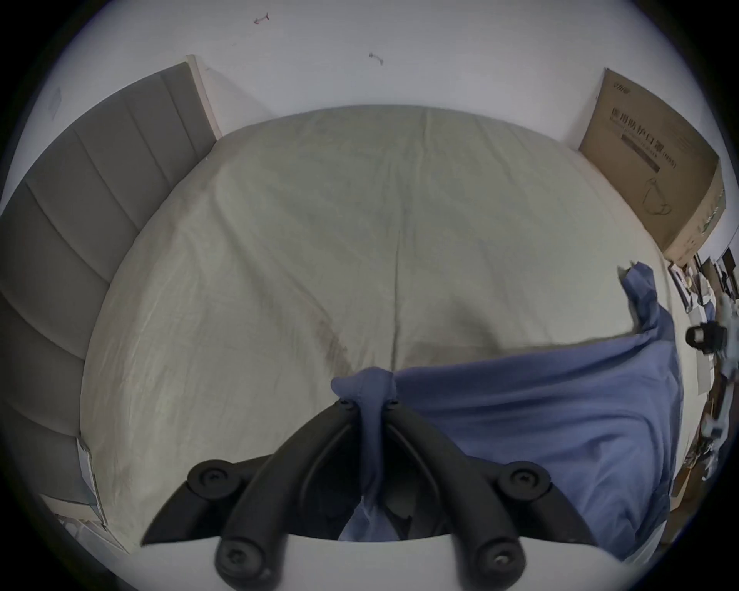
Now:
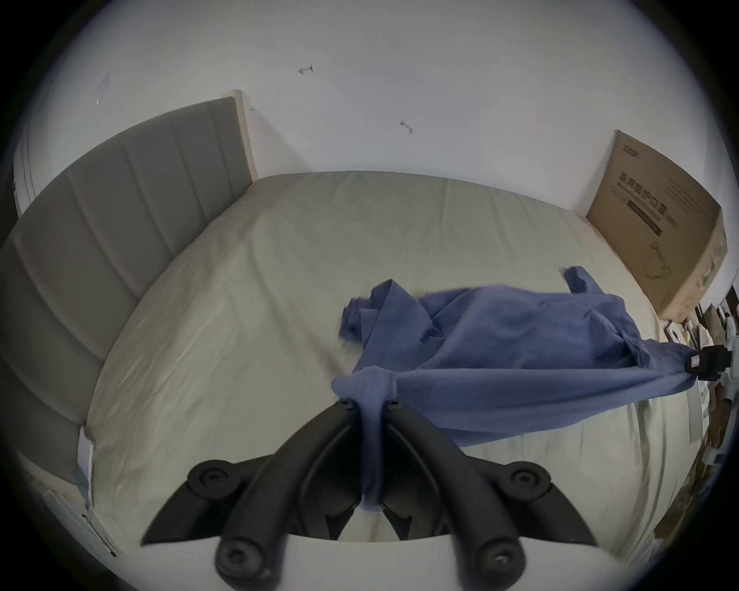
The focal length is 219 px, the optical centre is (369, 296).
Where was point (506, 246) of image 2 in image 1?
[498, 163]
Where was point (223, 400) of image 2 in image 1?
[185, 360]
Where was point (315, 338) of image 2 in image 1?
[279, 268]
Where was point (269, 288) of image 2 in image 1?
[230, 227]
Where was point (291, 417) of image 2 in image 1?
[256, 367]
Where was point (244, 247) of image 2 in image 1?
[206, 197]
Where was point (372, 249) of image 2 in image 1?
[344, 169]
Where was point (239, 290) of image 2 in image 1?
[200, 238]
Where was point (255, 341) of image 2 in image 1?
[215, 286]
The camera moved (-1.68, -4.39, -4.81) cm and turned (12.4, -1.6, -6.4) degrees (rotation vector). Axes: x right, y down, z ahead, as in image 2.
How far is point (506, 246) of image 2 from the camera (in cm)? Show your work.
In image 1: (498, 163)
Lens distortion: too large to triangulate
Depth: about 40.3 cm
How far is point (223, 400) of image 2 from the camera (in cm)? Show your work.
In image 1: (185, 360)
Lens distortion: too large to triangulate
Depth: about 20.1 cm
